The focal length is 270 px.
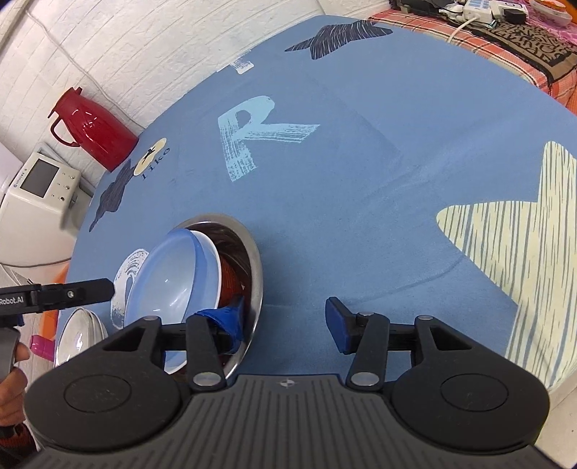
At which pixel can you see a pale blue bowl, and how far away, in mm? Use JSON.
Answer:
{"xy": [169, 274], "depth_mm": 163}

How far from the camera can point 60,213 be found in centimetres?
58.7

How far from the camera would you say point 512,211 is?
13.7cm

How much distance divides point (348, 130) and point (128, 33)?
2.402 ft

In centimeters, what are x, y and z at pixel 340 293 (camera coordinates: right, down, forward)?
(3.5, 3.8, 17.5)

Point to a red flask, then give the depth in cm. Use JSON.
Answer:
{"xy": [92, 130], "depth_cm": 57.7}

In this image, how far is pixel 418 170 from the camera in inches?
7.54

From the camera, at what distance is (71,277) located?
45.9 centimetres

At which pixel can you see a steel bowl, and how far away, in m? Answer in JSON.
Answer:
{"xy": [252, 252], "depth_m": 0.150}

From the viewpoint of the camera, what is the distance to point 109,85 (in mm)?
585

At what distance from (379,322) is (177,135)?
0.537 m

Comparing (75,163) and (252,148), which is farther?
(75,163)

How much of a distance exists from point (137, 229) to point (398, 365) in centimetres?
38.5

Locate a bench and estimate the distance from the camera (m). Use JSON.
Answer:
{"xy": [361, 173], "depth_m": 0.217}

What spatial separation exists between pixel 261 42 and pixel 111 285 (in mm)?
768

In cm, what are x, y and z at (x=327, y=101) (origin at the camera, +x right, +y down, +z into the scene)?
(4.8, -16.3, 29.7)

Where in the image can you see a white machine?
[39,187]

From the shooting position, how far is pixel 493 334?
0.370 ft

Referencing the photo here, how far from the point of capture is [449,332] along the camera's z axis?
7.6 centimetres

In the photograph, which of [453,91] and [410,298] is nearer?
[410,298]

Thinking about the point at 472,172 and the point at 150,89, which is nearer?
the point at 472,172

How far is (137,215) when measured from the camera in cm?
39.5
